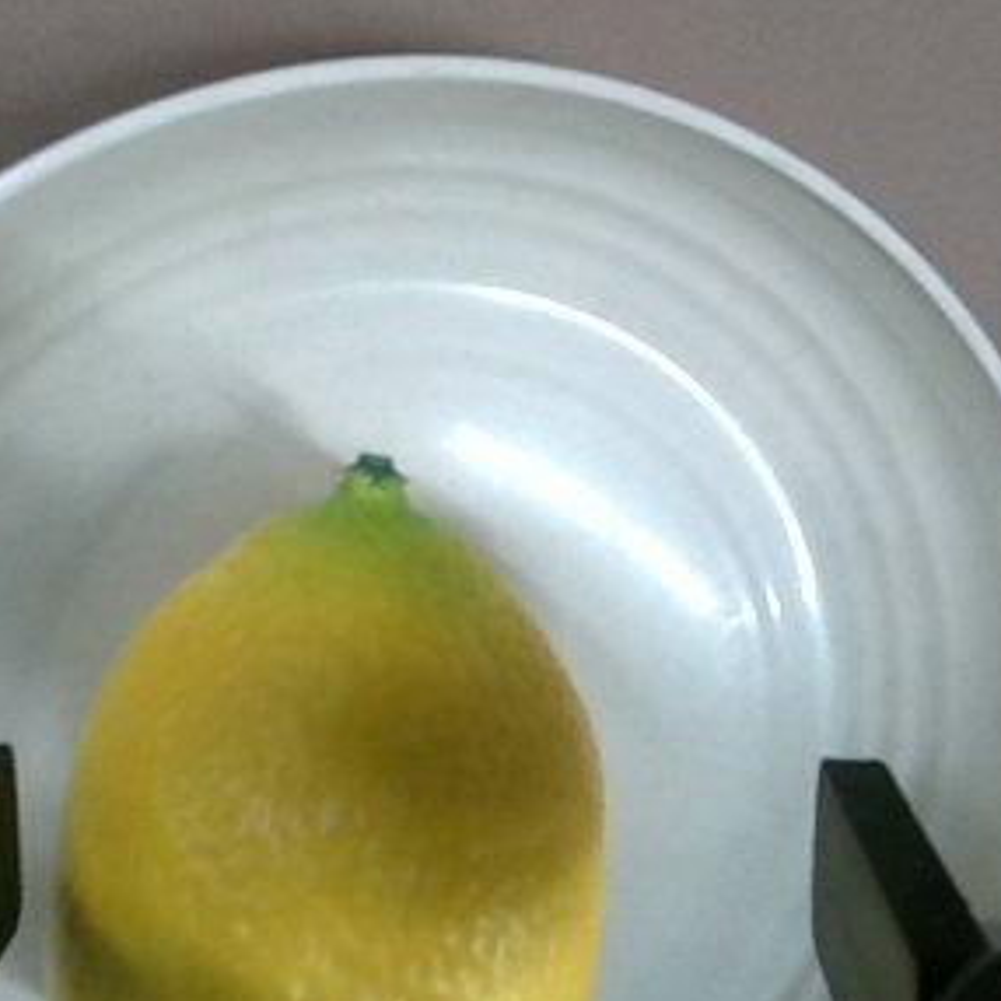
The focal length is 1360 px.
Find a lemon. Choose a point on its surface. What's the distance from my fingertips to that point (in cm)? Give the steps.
Where the fingertips would meet: at (419, 822), depth ≈ 16.4 cm
Lemon: at (327, 824), depth ≈ 13.5 cm
Ahead = object depth − fingertip depth = 13.5 − 16.4 = -2.9 cm
Right of the fingertips ≈ -0.7 cm
Down from the fingertips ≈ -1.1 cm
Distance = √(ahead² + right² + down²) = √((-2.9)² + (-0.7)² + (-1.1)²) = 3.2 cm
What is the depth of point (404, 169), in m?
0.167
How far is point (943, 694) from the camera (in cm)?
18.7
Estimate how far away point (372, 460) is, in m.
0.174
